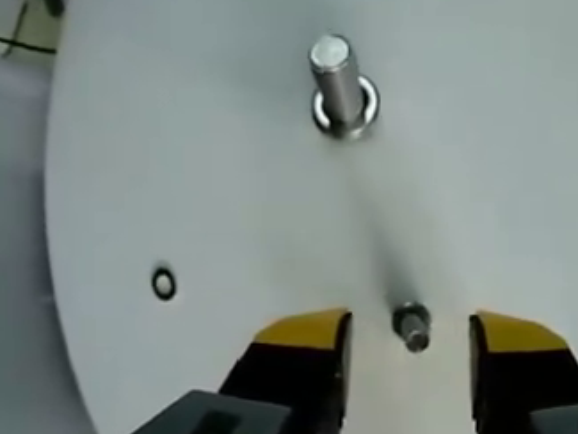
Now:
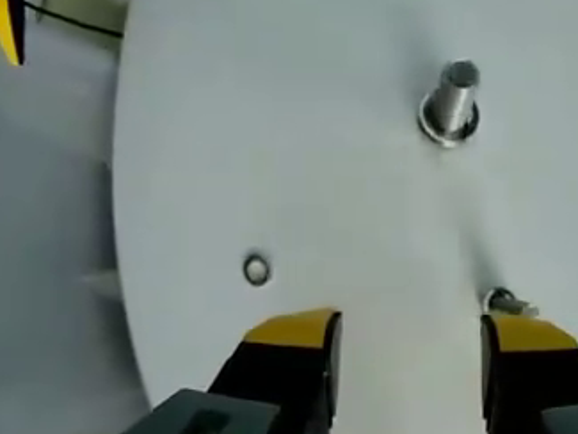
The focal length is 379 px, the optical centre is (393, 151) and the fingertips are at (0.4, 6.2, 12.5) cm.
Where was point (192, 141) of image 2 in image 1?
[109, 152]
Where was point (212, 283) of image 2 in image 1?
[128, 300]
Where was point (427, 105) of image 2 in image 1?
[322, 97]
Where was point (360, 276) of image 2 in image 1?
[266, 287]
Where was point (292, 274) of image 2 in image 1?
[198, 288]
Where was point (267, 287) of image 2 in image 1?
[174, 301]
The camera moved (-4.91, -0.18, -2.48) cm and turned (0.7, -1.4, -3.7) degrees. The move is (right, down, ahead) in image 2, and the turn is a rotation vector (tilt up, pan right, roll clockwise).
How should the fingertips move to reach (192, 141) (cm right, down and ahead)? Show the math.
Match in image 1: (109, 152)
Lens distortion: too large to triangulate
Depth ≈ 22.9 cm
Right of the camera ≈ -13.5 cm
Down from the camera ≈ -0.7 cm
From the fingertips = (right, down, depth) − fingertips = (-13.5, -0.7, 22.9) − (0.4, 6.2, 12.5) = (-13.9, -6.9, 10.4) cm
Is that point where the fingertips would close? no
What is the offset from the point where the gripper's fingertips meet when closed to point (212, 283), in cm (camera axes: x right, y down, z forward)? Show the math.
Match in image 1: (128, 300)
Lens distortion: too large to triangulate
Depth ≈ 19.9 cm
Right of the camera ≈ -10.9 cm
Down from the camera ≈ 7.9 cm
From the fingertips = (right, down, depth) − fingertips = (-10.9, 7.9, 19.9) − (0.4, 6.2, 12.5) = (-11.3, 1.7, 7.4) cm
Is that point where the fingertips would close? no
